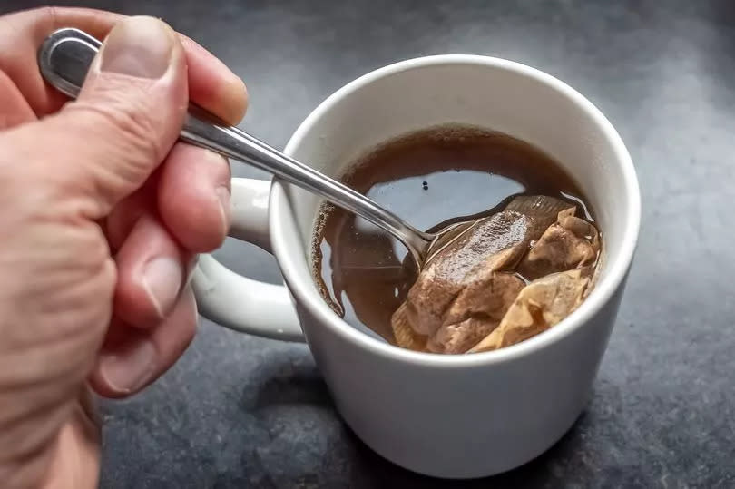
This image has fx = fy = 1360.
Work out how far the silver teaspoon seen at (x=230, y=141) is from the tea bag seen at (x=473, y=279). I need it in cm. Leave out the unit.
6.7
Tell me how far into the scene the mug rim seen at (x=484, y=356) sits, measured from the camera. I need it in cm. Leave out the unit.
28.7
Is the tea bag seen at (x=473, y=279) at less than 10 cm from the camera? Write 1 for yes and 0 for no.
0
